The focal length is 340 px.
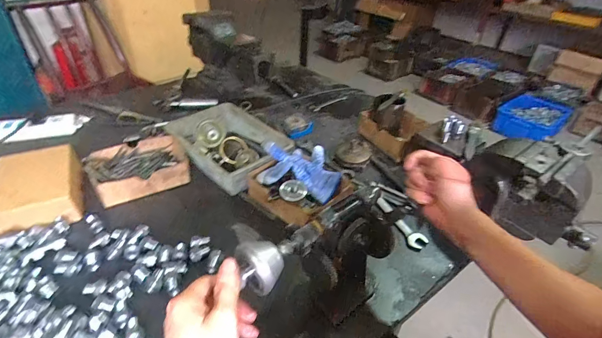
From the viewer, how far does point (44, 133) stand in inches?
31.52

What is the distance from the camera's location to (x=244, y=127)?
0.796 meters

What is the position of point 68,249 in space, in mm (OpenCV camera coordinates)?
(-370, 128, 533)

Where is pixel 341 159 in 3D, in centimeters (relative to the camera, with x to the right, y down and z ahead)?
(8.9, -2.1, 75.4)

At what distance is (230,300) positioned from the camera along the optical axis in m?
0.283

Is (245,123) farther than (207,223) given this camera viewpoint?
Yes

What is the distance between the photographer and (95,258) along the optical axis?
52.0cm

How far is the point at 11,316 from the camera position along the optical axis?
0.431m

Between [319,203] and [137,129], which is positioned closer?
[319,203]

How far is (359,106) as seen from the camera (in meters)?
0.970

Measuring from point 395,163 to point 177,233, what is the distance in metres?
0.496

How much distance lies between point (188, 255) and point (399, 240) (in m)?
0.356

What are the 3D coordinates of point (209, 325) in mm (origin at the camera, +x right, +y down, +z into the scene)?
(-72, 124, 266)

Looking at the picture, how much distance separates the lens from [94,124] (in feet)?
2.779

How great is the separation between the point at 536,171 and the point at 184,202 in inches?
24.58

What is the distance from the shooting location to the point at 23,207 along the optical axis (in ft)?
1.785

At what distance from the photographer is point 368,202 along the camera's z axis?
1.395 feet

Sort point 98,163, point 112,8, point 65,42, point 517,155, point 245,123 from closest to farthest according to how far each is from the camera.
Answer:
point 517,155 < point 98,163 < point 245,123 < point 65,42 < point 112,8

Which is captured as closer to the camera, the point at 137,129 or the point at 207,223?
the point at 207,223

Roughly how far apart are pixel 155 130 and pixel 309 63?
2.077ft

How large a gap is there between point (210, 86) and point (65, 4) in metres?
1.102

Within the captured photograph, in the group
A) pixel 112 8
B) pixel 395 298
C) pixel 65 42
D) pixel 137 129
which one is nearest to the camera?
pixel 395 298

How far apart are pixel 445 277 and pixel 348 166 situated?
298 mm
